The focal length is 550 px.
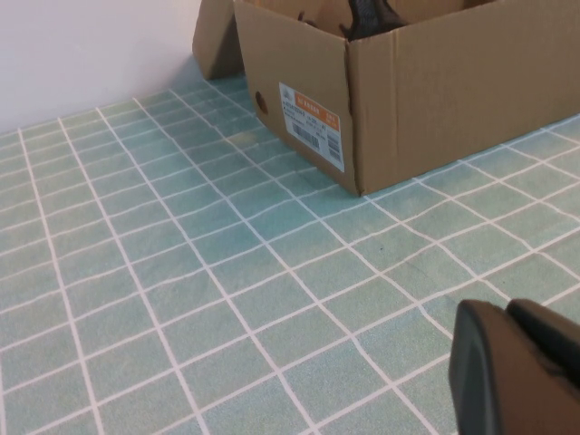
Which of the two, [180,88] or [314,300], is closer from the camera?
[314,300]

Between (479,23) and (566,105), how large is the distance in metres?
0.15

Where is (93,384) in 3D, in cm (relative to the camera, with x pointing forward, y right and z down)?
(31.7, -11.1, 9.2)

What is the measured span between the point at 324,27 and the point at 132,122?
24.9 centimetres

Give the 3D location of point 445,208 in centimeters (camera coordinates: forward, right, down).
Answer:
(41.1, 11.9, -1.2)

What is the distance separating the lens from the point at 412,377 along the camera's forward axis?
0.29 m

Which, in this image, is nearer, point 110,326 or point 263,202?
point 110,326

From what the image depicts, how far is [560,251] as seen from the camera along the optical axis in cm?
35.3

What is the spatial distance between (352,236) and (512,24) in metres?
0.21

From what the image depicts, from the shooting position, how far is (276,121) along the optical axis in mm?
538

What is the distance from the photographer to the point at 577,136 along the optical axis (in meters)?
0.47

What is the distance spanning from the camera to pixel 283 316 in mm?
340

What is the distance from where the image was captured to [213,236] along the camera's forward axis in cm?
42.6

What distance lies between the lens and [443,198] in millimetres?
422

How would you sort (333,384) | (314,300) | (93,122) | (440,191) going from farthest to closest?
(93,122) → (440,191) → (314,300) → (333,384)

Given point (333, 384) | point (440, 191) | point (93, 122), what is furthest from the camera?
point (93, 122)

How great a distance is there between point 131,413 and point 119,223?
20.5 cm

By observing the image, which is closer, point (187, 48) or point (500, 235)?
point (500, 235)

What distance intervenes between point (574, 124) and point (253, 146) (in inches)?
11.58

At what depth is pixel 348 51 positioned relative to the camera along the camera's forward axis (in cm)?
37.0

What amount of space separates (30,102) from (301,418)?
555 mm

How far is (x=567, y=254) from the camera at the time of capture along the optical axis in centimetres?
35.0

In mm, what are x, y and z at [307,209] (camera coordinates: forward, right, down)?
(437, 17, -12)
